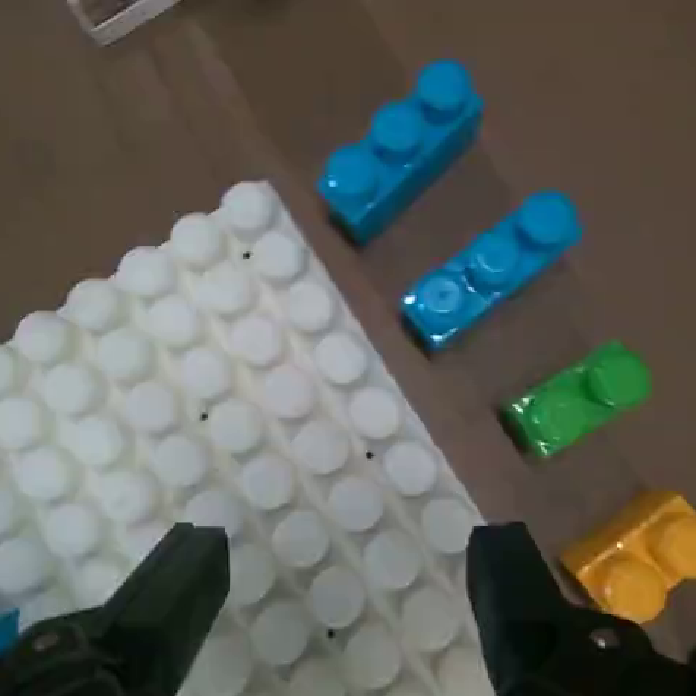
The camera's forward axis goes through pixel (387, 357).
[request] What would the coordinates of the white baseplate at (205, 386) be in the camera's reference frame (x right, y down, z forward), in inches?
[reply] (-3.6, 0.6, 11.1)
